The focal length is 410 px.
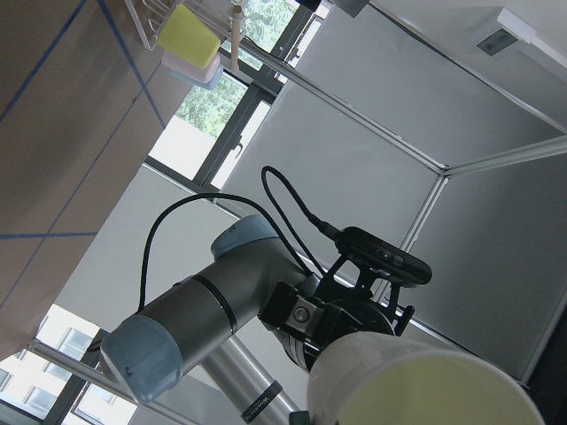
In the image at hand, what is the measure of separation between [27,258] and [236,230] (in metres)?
0.622

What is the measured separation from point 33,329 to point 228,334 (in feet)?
3.433

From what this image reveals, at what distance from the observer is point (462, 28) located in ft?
8.666

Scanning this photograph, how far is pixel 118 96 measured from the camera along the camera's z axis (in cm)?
84.1

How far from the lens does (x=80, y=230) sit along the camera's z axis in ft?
3.627

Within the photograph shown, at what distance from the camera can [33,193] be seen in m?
0.729

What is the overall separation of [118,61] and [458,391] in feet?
2.516

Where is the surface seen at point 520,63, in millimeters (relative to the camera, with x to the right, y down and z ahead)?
(1518, -974, 2635)

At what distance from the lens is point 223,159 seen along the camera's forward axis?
9.261 feet

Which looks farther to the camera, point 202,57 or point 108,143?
point 108,143

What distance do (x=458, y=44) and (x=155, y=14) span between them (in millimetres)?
2584

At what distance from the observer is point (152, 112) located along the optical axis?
44.06 inches

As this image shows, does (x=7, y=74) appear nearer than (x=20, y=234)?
Yes

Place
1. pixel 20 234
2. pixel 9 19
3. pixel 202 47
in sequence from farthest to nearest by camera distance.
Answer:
pixel 20 234
pixel 202 47
pixel 9 19

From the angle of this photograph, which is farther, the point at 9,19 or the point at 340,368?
the point at 9,19

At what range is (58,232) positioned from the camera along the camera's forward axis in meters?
0.957

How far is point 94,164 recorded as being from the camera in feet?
3.061

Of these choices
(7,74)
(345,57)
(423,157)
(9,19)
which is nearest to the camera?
(9,19)

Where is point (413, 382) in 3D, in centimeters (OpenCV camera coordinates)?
(6.7, 8.7, 21.3)

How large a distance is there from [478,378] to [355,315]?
167mm

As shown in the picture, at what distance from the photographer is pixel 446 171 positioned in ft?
4.798

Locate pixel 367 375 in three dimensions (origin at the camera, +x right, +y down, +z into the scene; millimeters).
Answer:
(34, 66, 169)

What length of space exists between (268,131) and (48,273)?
1860 mm
